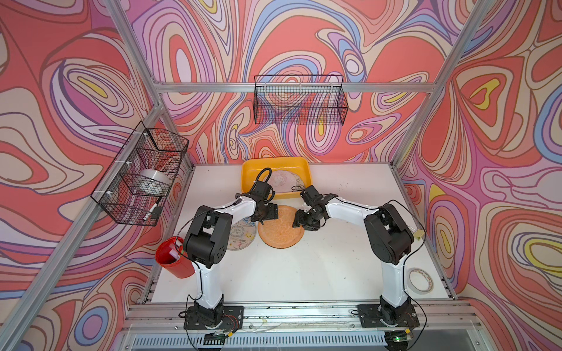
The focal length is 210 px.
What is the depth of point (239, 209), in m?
0.627
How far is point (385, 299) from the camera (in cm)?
65.6
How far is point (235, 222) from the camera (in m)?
0.631
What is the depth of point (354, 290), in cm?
82.4
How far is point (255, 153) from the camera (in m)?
1.211
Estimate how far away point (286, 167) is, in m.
1.196
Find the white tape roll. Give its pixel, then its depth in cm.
(420, 281), 82.3 cm
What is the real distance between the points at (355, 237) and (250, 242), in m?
0.461
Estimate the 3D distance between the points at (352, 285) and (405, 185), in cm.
66.8
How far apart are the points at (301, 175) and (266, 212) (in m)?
0.374
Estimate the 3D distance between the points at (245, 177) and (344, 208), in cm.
64.7
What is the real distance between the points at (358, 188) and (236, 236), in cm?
65.8
